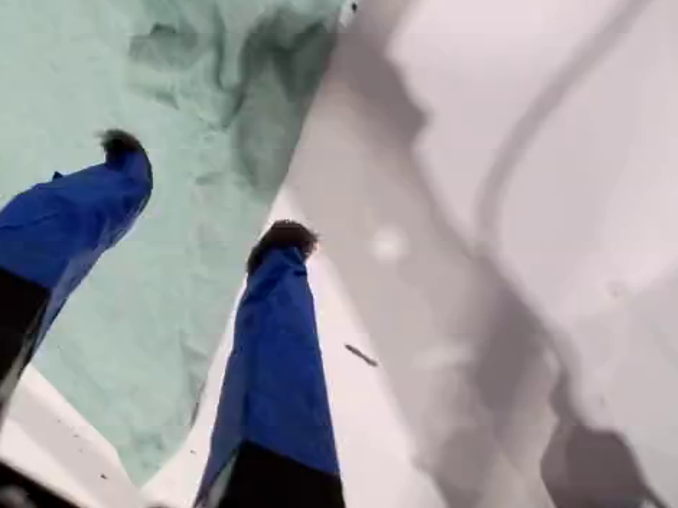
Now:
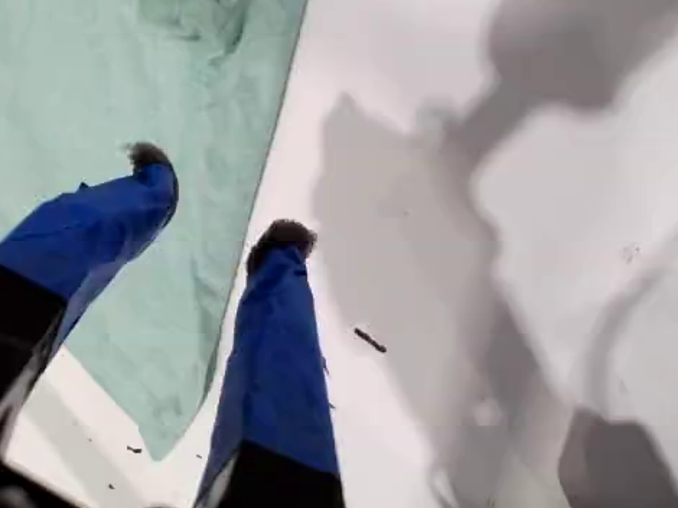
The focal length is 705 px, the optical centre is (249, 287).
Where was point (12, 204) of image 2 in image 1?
out of view
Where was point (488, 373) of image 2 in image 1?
[477, 385]
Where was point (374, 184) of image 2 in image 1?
[361, 207]
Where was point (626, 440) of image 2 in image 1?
[605, 446]
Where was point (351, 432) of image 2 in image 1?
[344, 434]
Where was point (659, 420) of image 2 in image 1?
[635, 428]
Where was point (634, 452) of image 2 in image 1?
[611, 454]
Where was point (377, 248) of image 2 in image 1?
[365, 269]
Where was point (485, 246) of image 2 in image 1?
[474, 271]
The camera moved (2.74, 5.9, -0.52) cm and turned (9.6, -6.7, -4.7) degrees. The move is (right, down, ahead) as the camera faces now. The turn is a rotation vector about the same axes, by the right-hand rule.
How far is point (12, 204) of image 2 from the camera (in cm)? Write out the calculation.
In image 1: out of view, so can't triangulate
Depth by eye ≈ 40.2 cm
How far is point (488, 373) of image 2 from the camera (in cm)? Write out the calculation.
In image 1: (477, 385)
Lens distortion: small
Corrected for the turn = (477, 385) rotated by (-9.6, 6.7, 4.7) degrees = (569, 541)
Shift in y = 541 - 373 = 168 px
Pixels from centre = 541 - 287 = 254 px
Depth = (focal length · move down - pixels from centre · move ahead) / shift = (705 · 5.9 - 254 · (-0.52)) / 168 = (4159.5 - (-132.08)) / 168 = 4291.58 / 168 = 25.5 cm
